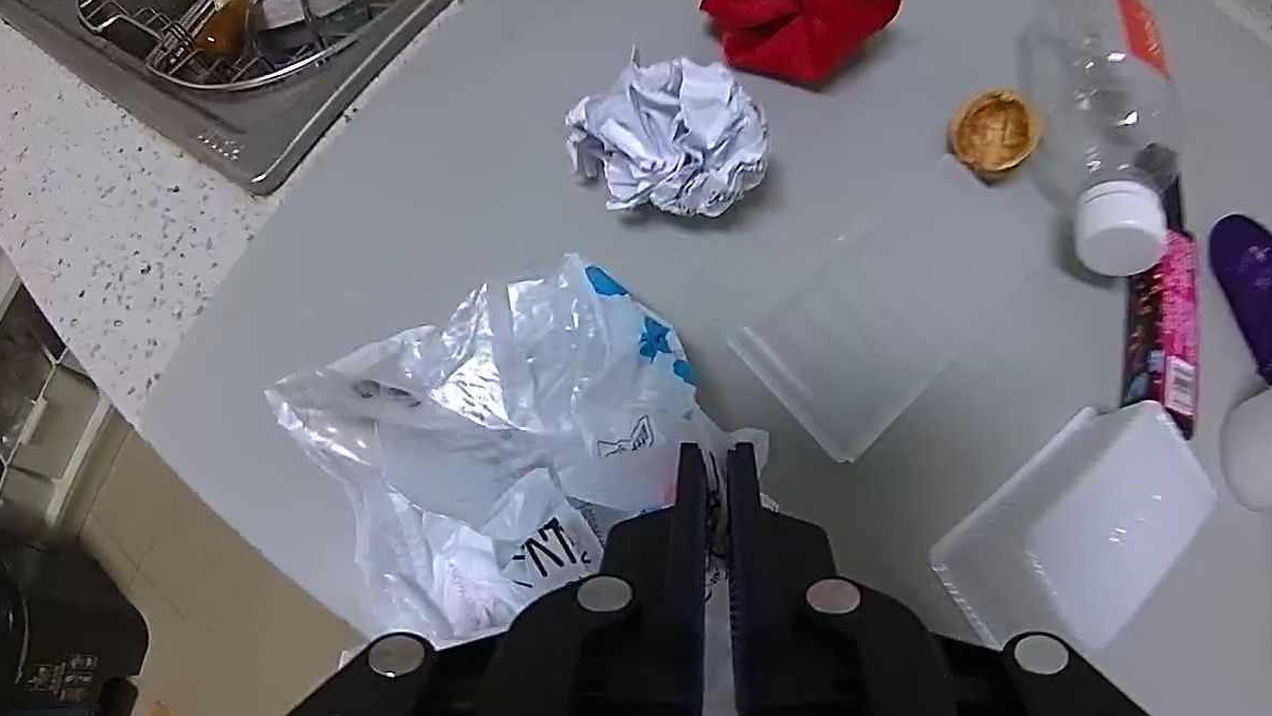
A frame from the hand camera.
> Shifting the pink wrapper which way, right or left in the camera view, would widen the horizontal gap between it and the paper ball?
right
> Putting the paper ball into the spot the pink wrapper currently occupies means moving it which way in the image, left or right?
right
